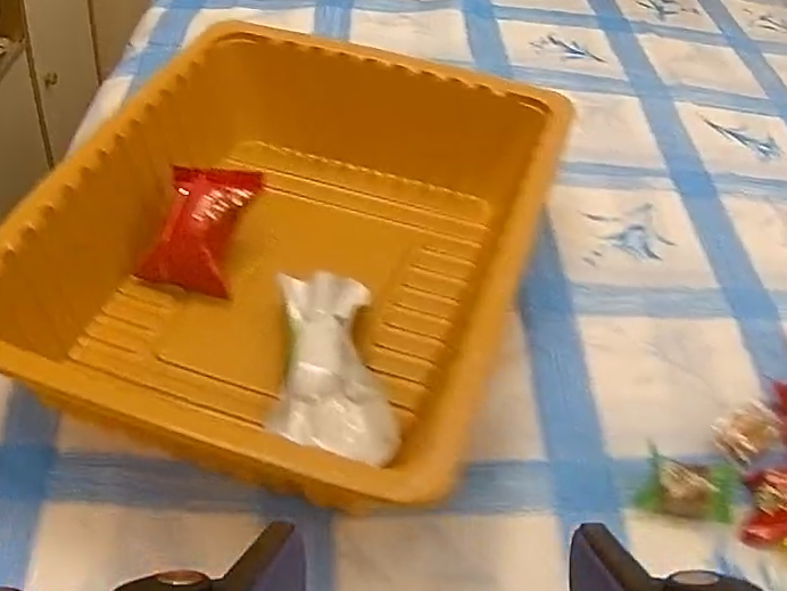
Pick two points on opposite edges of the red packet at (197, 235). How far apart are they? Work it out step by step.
Actual size ~ 6.3 cm
Edges: (180, 290), (218, 168)
Size in the image = sqrt((218 - 180)**2 + (290 - 168)**2) = 128 px
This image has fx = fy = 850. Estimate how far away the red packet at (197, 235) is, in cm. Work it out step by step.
Depth = focal length * actual size / size in the image = 850 * 6.3 / 128 = 41.8 cm
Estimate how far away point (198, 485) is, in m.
0.326
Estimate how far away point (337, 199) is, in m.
0.458
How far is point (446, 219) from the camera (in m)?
0.456
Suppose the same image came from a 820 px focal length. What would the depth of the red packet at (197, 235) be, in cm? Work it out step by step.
Depth = focal length * actual size / size in the image = 820 * 6.3 / 128 = 40.4 cm
